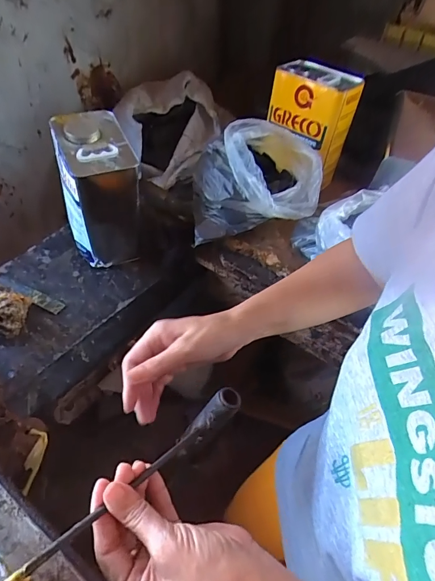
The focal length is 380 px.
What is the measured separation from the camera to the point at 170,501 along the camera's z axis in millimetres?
298

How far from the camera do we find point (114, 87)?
1.155 meters

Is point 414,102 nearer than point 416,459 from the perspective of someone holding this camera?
No

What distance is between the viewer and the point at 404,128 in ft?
2.567

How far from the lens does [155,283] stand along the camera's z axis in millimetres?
751

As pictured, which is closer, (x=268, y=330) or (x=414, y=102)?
(x=268, y=330)

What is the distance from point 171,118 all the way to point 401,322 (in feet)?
3.484

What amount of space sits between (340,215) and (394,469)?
0.481 meters

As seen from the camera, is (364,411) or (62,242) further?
(62,242)

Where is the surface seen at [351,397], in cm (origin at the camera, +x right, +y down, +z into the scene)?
(10.6, 8.4, 29.9)

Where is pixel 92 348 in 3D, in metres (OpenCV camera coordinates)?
(-0.216, 0.100, 0.655)

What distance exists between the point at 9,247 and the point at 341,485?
1028mm

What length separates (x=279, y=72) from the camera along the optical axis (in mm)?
788

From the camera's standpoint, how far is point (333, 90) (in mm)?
750

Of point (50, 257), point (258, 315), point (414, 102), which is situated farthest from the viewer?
point (414, 102)

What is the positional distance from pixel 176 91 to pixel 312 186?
0.651 meters

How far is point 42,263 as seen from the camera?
725 mm

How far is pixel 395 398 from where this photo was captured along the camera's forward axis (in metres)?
0.265

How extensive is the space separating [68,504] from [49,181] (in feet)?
3.140

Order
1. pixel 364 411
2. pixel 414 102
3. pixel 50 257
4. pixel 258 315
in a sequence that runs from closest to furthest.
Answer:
pixel 364 411
pixel 258 315
pixel 50 257
pixel 414 102

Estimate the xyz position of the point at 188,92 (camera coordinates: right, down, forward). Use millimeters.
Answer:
(-87, -589, 1127)

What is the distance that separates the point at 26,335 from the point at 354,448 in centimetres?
54.4

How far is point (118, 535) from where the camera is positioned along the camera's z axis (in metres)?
0.266
